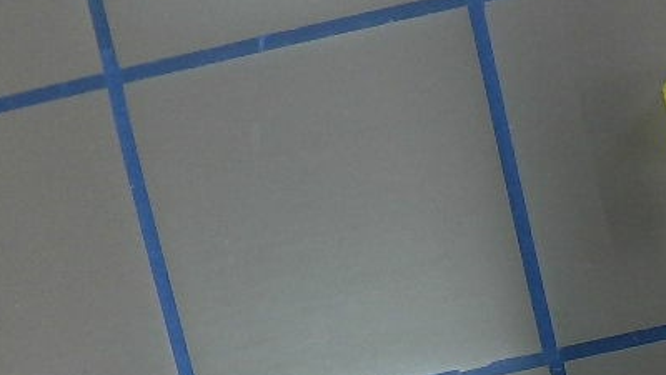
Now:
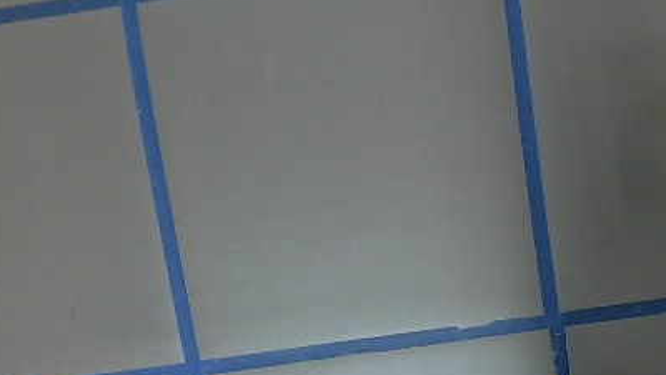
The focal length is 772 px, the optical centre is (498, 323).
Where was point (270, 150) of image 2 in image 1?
[262, 213]
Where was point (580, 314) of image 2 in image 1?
[578, 348]
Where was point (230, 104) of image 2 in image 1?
[220, 171]
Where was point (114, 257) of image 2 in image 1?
[116, 329]
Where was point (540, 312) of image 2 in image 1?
[538, 349]
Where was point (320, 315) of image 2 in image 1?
[322, 370]
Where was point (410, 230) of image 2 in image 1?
[404, 280]
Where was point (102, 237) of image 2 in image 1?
[104, 310]
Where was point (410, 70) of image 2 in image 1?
[392, 125]
